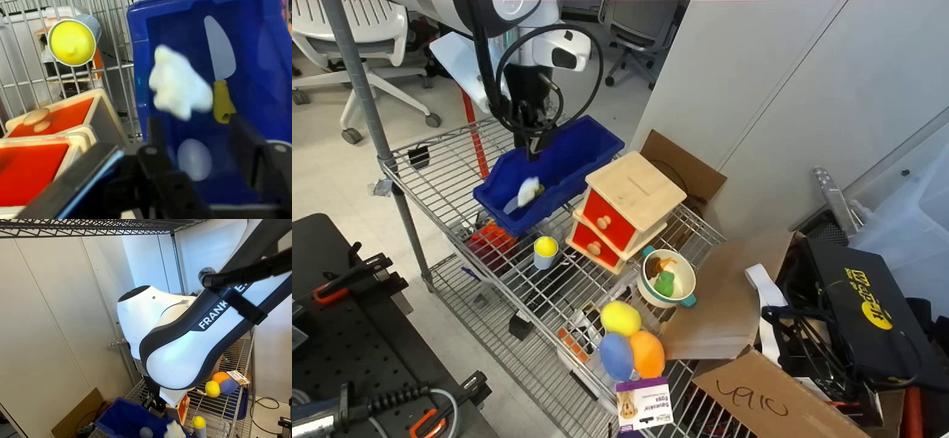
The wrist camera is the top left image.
Which sits in front relative to the camera, the surface at x=106, y=45 or the toy knife located at x=222, y=62? -> It's the toy knife located at x=222, y=62.
Estimate, in the real 3D scene, the distance from the surface at x=67, y=49 to the toy knife located at x=222, y=62. -> Straight line: 173 millimeters.
i need the depth for the surface at x=24, y=27 -> Roughly 795 millimeters.
i need the depth for the surface at x=54, y=117 -> 391 millimeters.
In this picture, how far from the camera is the surface at x=247, y=21? -> I'd estimate 332 millimeters.
